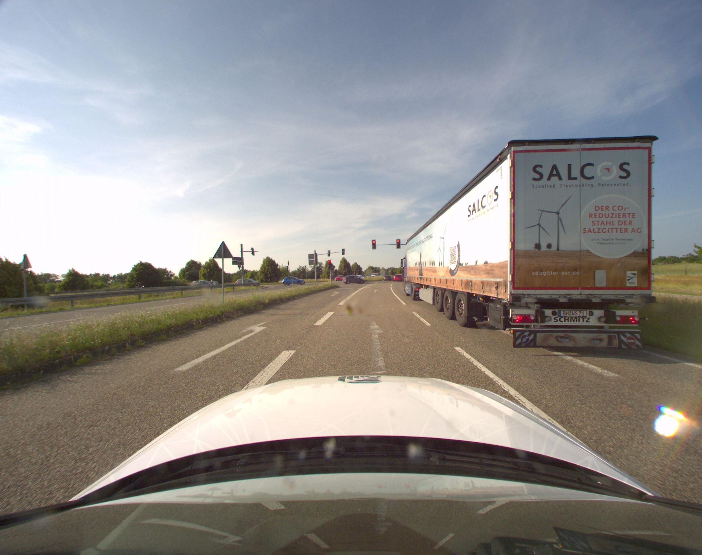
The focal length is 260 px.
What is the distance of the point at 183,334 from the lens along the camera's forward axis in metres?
7.19

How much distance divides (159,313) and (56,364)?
367 cm

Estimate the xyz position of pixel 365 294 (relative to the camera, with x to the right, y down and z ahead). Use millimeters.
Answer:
(748, 1507, 21046)

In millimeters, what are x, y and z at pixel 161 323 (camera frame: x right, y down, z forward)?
(-5197, 1252, 7037)

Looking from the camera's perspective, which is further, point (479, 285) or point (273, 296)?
point (273, 296)

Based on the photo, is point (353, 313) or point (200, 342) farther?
point (353, 313)

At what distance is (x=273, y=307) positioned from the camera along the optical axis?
43.3 feet

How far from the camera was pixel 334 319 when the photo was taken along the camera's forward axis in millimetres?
9278

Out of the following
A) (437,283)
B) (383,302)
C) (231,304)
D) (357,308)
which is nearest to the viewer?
(437,283)

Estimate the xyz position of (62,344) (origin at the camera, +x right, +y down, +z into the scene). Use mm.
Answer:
(-5518, 1270, 4945)

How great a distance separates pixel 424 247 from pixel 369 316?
4.54 meters

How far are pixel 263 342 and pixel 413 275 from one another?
35.4ft

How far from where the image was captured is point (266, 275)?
72106 millimetres

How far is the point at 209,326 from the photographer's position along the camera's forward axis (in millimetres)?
8227

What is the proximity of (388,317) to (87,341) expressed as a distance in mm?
7867

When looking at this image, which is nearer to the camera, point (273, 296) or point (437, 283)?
point (437, 283)

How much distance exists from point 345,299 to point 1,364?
553 inches

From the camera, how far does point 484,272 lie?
6065 mm

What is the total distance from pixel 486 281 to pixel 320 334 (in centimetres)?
420

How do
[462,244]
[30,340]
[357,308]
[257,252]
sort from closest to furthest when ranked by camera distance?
[30,340], [462,244], [357,308], [257,252]

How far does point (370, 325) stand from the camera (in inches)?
316

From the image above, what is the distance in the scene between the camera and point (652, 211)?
4.75 m

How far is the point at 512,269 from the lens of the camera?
4915mm
